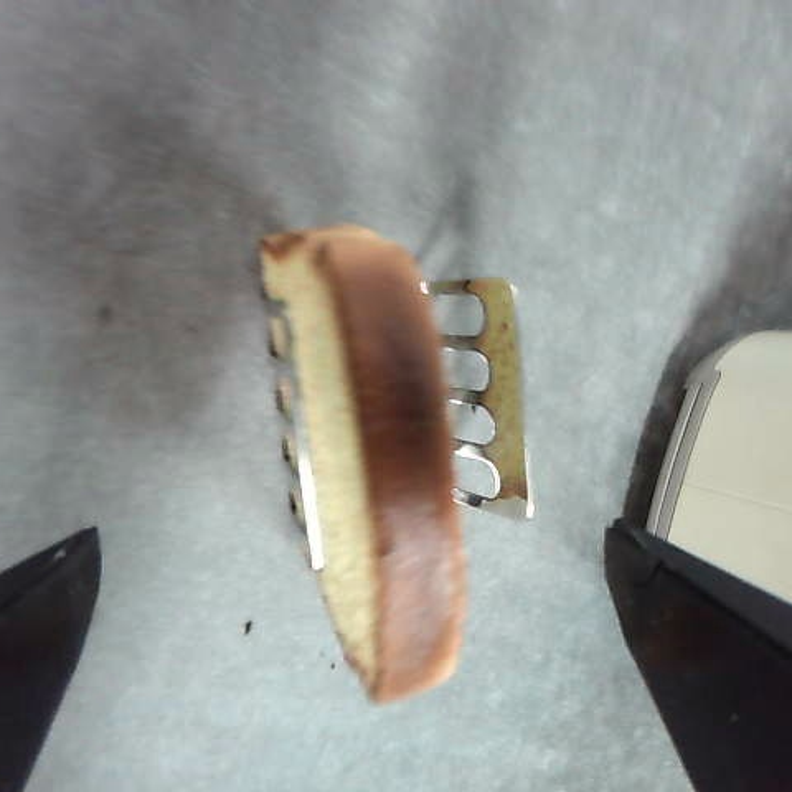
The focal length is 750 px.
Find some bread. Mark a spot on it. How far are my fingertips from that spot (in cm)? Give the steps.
Where the fingertips would meet: pixel (355, 548), depth ≈ 13.3 cm
Bread: pixel (367, 362), depth ≈ 13.7 cm
Forward = object depth - fingertip depth = 13.7 - 13.3 = 0.4 cm
Right of the fingertips ≈ 0.2 cm
Down from the fingertips ≈ -3.3 cm
Distance = sqrt(forward^2 + right^2 + down^2) = sqrt(0.4^2 + 0.2^2 + (-3.3)^2) = 3.3 cm
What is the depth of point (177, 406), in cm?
26.1
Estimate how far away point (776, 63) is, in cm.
35.2
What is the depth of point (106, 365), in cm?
25.1
